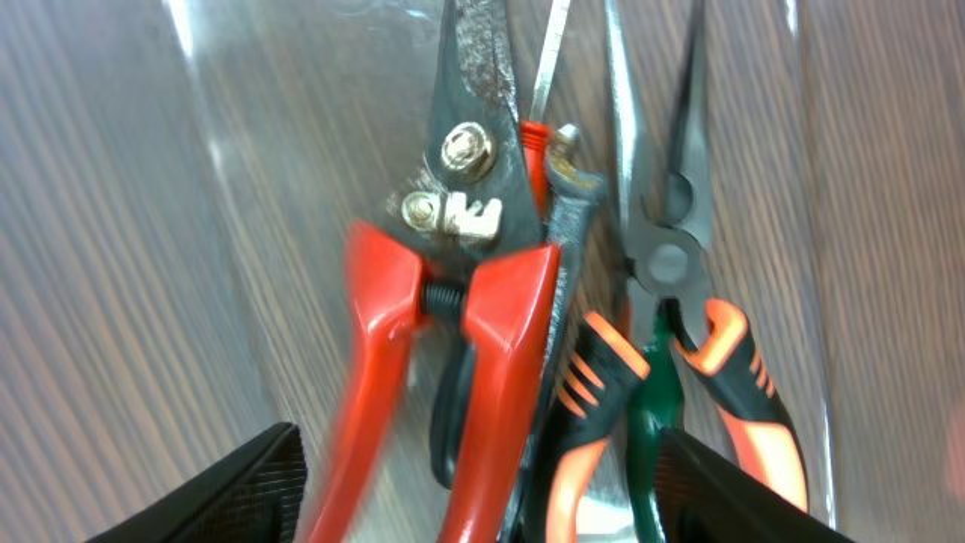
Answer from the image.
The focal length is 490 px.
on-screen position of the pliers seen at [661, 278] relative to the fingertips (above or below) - above
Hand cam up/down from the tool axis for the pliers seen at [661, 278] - up
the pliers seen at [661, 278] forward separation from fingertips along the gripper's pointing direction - 0.030 m
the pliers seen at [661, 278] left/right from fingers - right 0.042 m
